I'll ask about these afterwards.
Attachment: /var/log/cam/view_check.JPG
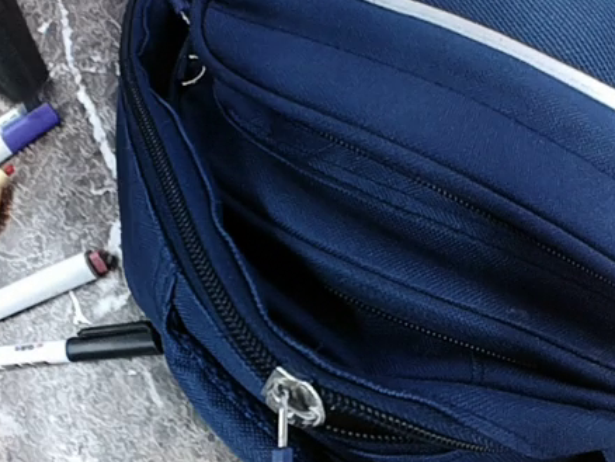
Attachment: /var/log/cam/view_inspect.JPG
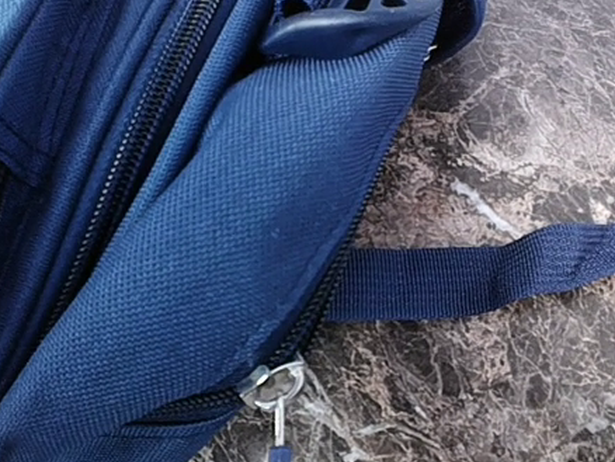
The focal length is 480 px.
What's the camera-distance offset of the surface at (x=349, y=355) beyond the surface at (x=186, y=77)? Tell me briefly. Around 59 millimeters deeper.
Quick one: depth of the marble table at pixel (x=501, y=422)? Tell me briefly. 135 millimeters, roughly.
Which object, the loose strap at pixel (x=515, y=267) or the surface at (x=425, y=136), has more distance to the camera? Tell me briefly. The surface at (x=425, y=136), by depth.
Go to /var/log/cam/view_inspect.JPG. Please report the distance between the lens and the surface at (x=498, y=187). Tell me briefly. Roughly 164 millimeters.
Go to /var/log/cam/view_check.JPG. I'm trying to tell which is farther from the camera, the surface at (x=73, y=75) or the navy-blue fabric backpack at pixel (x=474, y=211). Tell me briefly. The surface at (x=73, y=75) is the more distant one.
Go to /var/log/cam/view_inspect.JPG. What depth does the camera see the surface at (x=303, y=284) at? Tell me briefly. Looks like 93 millimeters.
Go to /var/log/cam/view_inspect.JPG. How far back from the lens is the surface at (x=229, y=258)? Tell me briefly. 81 millimeters from the camera.
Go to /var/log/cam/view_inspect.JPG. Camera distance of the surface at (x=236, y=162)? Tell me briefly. The surface at (x=236, y=162) sits about 83 millimeters away.
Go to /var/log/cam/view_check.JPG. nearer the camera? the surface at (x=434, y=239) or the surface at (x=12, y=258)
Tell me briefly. It looks like the surface at (x=434, y=239) is nearer.
